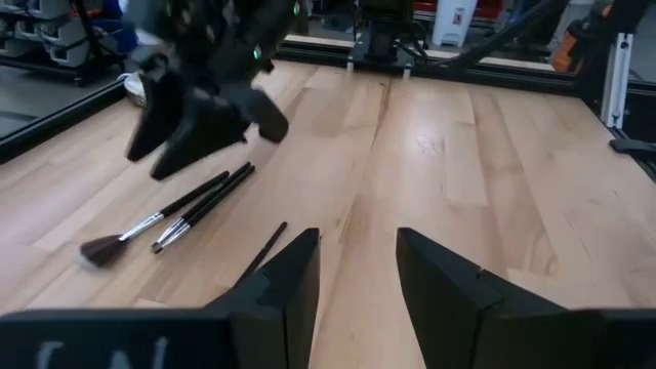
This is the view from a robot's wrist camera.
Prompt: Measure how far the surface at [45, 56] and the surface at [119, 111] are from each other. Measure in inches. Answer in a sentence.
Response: My estimate is 113.3 inches.

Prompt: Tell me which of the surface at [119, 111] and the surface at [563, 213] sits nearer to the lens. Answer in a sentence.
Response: The nearer one is the surface at [563, 213].

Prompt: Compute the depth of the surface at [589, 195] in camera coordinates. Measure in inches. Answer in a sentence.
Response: It's roughly 14.4 inches from the lens.

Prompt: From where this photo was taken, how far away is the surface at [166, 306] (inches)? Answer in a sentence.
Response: I'd estimate 9.5 inches.

